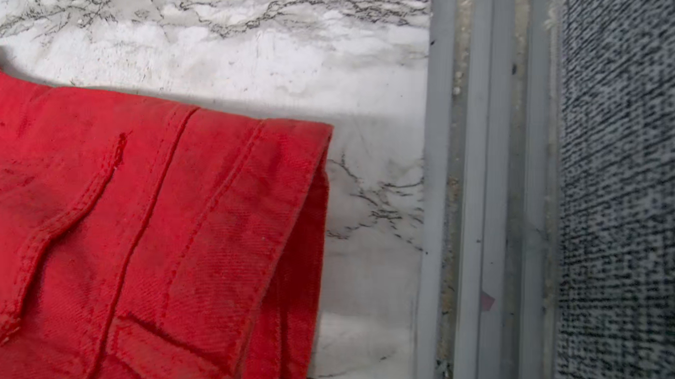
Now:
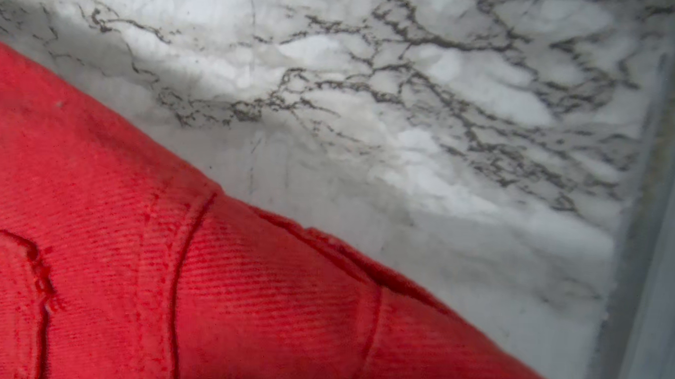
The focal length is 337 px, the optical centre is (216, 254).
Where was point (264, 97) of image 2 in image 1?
[260, 16]
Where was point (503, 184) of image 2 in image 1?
[374, 21]
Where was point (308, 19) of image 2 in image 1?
out of view
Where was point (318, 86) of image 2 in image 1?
[285, 5]
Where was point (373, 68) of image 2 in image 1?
out of view
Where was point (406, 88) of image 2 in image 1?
out of view
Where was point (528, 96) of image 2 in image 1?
out of view
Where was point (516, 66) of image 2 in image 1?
out of view
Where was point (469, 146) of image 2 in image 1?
[355, 11]
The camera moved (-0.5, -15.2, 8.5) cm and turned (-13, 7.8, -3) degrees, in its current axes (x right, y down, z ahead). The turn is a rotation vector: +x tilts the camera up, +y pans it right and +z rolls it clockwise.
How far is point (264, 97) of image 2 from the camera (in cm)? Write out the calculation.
Same point in image 1: (260, 16)
Lens distortion: small, but non-square pixels can throw off triangulation
Estimated depth ≈ 10.8 cm
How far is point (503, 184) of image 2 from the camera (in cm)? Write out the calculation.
Same point in image 1: (374, 21)
Lens distortion: small, but non-square pixels can throw off triangulation
Estimated depth ≈ 9.6 cm
